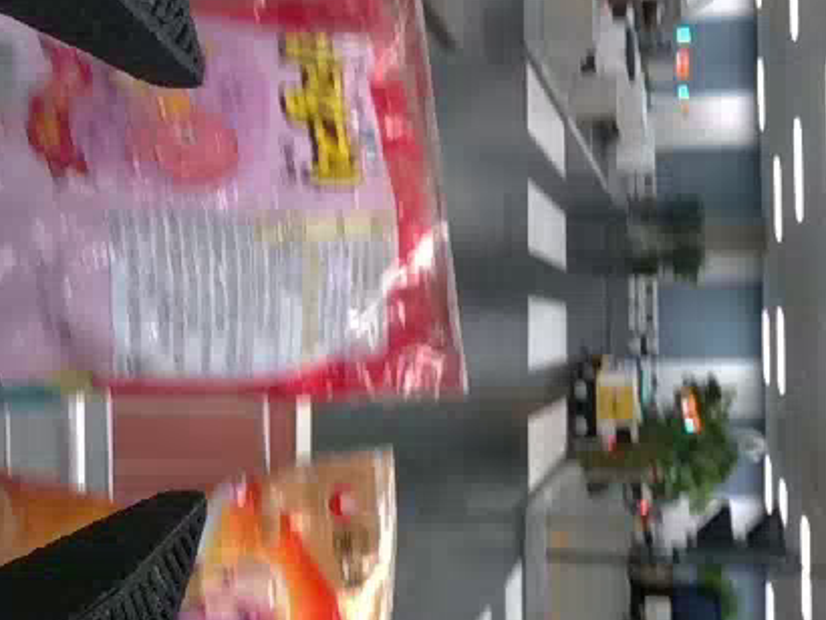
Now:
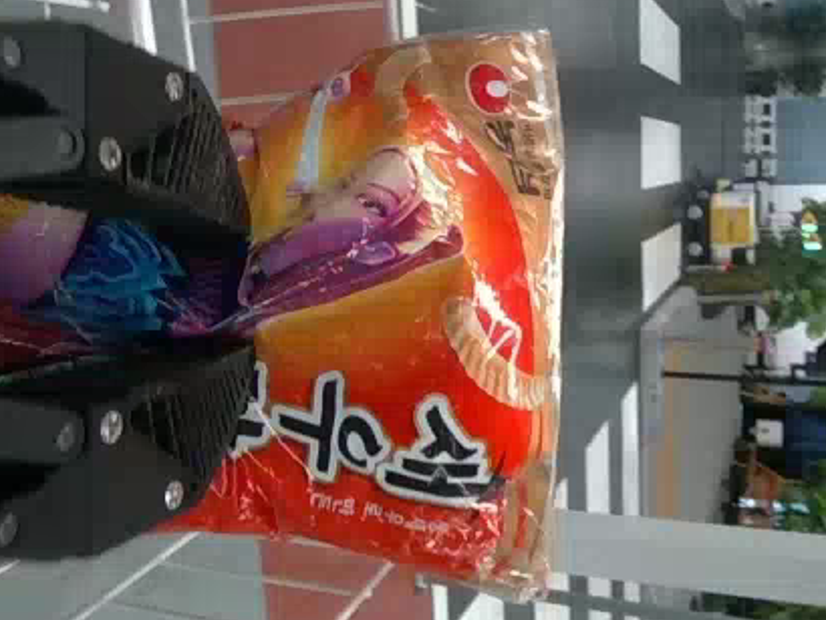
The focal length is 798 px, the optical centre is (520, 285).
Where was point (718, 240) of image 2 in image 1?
[603, 417]
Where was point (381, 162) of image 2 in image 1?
[253, 570]
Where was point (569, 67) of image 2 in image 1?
[460, 254]
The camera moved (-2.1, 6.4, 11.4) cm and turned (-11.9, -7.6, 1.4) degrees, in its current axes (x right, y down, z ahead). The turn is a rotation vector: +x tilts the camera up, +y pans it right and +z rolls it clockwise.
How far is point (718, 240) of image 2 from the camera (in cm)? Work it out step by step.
Same point in image 1: (603, 417)
Lens distortion: small
Without the rotation = (603, 417) rotated by (11.9, 7.6, -1.4) degrees = (712, 248)
Parallax in y = 248 - 240 = 8 px, too small to triangulate
Depth ≈ 667.5 cm
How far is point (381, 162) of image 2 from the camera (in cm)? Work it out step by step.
Same point in image 1: (253, 570)
Lens distortion: small
Without the rotation = (253, 570) rotated by (11.9, 7.6, -1.4) degrees = (381, 392)
Parallax in y = 392 - 162 = 230 px
Pixels from centre = 392 - 285 = 107 px
Depth = (focal length × move down - pixels from centre × move ahead) / parallax = (798 × 6.4 - 107 × 11.4) / 230 = (5107.2 - 1219.8) / 230 = 3887.4 / 230 = 16.9 cm
